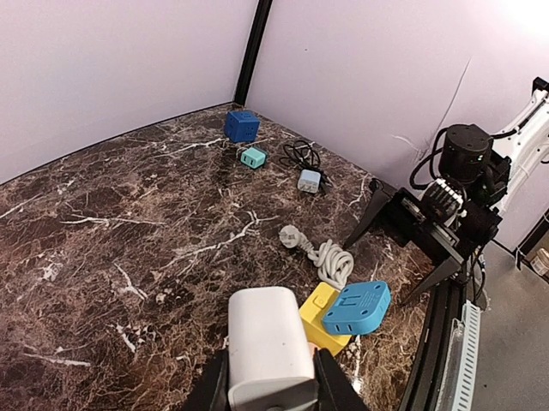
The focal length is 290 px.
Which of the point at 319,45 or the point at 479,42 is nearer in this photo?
the point at 479,42

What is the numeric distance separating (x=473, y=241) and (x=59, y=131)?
2.853 ft

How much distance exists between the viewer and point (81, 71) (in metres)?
0.453

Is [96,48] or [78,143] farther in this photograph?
[78,143]

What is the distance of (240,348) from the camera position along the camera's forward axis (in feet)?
0.271

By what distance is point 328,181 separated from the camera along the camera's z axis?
25.92 inches

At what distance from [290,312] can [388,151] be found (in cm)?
77.9

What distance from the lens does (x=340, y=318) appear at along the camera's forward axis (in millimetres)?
240

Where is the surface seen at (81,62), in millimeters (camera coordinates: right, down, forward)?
(-359, -279, 440)

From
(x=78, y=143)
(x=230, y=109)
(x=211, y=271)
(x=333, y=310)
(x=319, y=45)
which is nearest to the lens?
(x=333, y=310)

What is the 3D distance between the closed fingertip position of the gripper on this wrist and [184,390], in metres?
0.237

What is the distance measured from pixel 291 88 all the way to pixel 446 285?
2.279 feet

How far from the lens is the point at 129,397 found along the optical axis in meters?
0.235

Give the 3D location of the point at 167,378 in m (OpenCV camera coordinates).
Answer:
(-0.107, 0.183, 0.266)

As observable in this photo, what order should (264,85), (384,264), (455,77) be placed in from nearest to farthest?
1. (384,264)
2. (455,77)
3. (264,85)

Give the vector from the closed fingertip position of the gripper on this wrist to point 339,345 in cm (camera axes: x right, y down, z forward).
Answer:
(6.6, 7.8, 16.1)

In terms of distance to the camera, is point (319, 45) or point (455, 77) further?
point (319, 45)

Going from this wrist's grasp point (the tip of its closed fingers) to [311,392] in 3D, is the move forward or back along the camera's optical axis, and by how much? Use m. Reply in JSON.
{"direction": "back", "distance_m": 0.019}

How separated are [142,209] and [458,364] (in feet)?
1.855

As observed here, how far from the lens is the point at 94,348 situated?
262 mm

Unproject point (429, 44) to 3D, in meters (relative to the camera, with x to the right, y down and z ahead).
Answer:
(0.406, -0.407, 0.584)

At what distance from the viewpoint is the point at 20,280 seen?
0.925 ft

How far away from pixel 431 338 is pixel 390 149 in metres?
0.540

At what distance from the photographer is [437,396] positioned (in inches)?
12.05

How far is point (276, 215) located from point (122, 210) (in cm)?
26.4

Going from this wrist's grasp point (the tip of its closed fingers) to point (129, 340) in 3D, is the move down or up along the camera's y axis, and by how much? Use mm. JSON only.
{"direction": "down", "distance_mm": 97}

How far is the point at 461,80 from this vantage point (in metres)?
0.578
